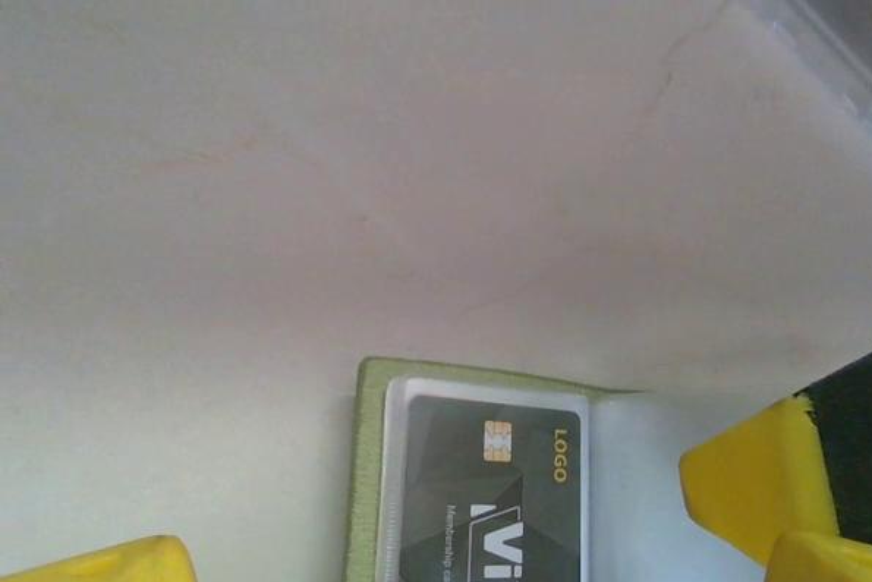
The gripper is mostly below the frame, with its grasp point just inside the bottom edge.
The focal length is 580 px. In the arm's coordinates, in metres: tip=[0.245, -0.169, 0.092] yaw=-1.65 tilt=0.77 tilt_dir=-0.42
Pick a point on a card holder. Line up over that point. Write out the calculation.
Card holder: pixel (353, 557)
Where the gripper would land: (410, 543)
Error right in the picture ≈ -0.014 m
Error up in the picture ≈ -0.003 m
Picture right, in the arm's axes = (cos(yaw), sin(yaw)) = (cos(-1.65), sin(-1.65)) = (-0.079, -0.997)
Picture up, in the arm's axes = (-sin(yaw), cos(yaw)) = (0.997, -0.079)
Move = error right * picture right + error up * picture up = -0.014 * (-0.079, -0.997) + (-0.003) * (0.997, -0.079) = (-0.002, 0.014) m
Goal = tip + move = (0.245, -0.169) + (-0.002, 0.014) = (0.243, -0.155) m
Length of the move = sqrt((-0.002)^2 + 0.014^2) = 0.014 m
Lined up before moving (within 0.02 m)? 0.014 < 0.02, so yes
